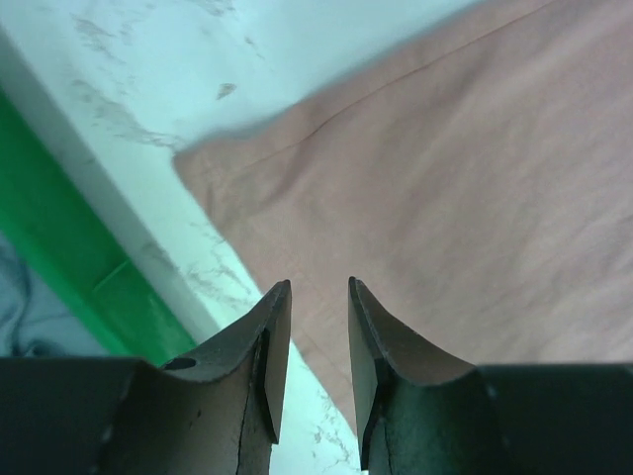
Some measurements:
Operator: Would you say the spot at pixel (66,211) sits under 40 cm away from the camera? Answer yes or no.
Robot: yes
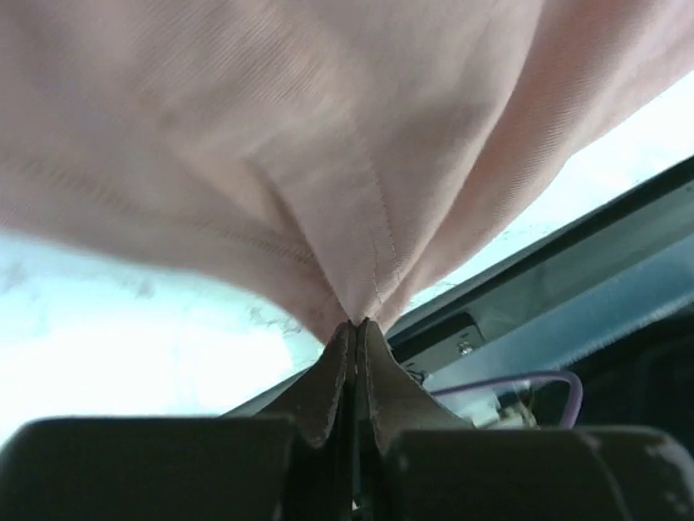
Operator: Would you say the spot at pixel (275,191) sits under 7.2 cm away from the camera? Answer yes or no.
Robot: no
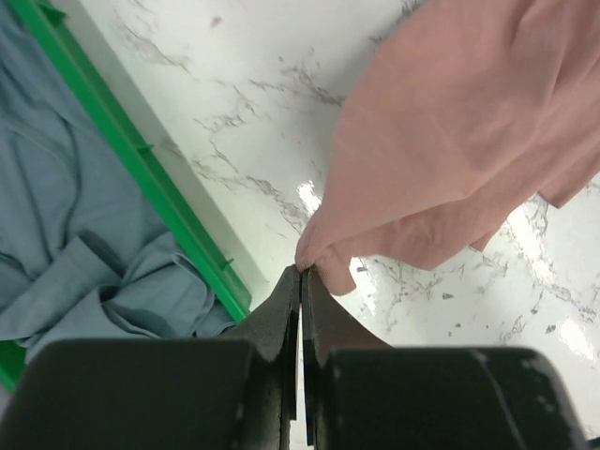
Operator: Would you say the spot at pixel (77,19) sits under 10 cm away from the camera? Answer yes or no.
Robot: no
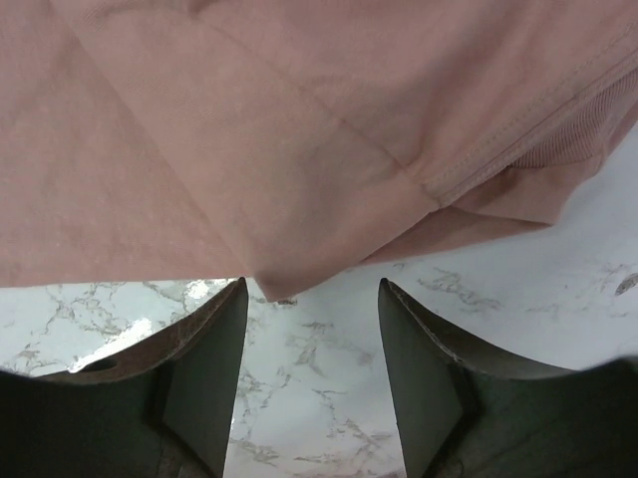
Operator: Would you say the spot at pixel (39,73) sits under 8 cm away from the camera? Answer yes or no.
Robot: no
